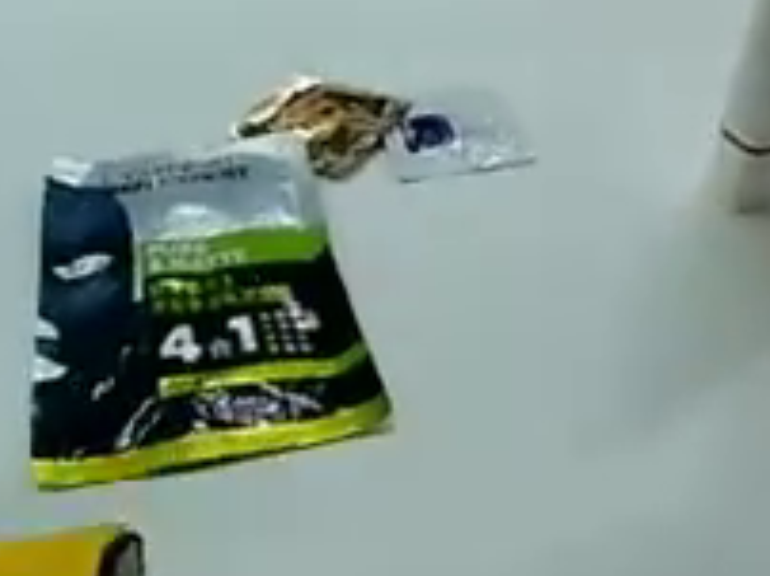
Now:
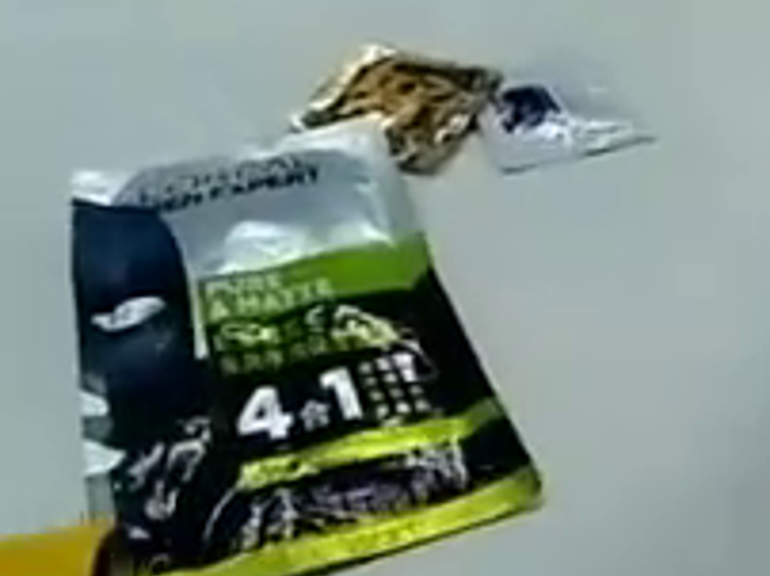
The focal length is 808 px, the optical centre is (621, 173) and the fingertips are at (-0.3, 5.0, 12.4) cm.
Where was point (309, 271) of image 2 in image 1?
[230, 242]
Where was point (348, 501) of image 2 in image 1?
[237, 411]
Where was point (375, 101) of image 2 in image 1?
[301, 119]
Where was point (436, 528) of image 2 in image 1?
[306, 438]
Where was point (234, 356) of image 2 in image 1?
[163, 301]
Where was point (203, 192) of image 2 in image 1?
[153, 180]
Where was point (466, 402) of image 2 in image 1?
[341, 348]
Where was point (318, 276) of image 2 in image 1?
[237, 247]
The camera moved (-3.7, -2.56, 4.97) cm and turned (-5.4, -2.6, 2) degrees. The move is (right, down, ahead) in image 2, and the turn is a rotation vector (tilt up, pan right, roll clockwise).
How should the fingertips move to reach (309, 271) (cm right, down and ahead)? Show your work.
Match in image 1: (230, 242)
Lens distortion: large, but it mostly cancels out here
With the camera's turn undone = (230, 242) rotated by (5.4, 2.6, -2) degrees = (277, 178)
Shift in y = 178 - 271 = -93 px
Pixels from centre = 178 - 173 = 5 px
Depth = (focal length · move down - pixels from centre · move ahead) / shift = (808 · (-2.56) - 5 · 4.97) / (-93) = (-2068.48 - 24.85) / (-93) = -2093.33 / (-93) = 22.5 cm
Right of the camera ≈ -9.2 cm
Down from the camera ≈ 2.9 cm
From the fingertips = (right, down, depth) - fingertips = (-9.2, 2.9, 22.5) - (-0.3, 5.0, 12.4) = (-8.9, -2.1, 10.1) cm
If I closed now, would that point be between the fingertips? no
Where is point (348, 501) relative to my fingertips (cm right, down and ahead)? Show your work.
Match in image 1: (237, 411)
Lens distortion: large, but it mostly cancels out here
With the camera's turn undone = (237, 411) rotated by (5.4, 2.6, -2) degrees = (296, 338)
Shift in y = 338 - 501 = -163 px
Pixels from centre = 338 - 173 = 165 px
Depth = (focal length · move down - pixels from centre · move ahead) / shift = (808 · (-2.56) - 165 · 4.97) / (-163) = (-2068.48 - 820.05) / (-163) = -2888.53 / (-163) = 17.7 cm
Right of the camera ≈ -6.6 cm
Down from the camera ≈ 8.0 cm
From the fingertips = (right, down, depth) - fingertips = (-6.6, 8.0, 17.7) - (-0.3, 5.0, 12.4) = (-6.3, 3.0, 5.3) cm
If I closed now, would that point be between the fingertips? no
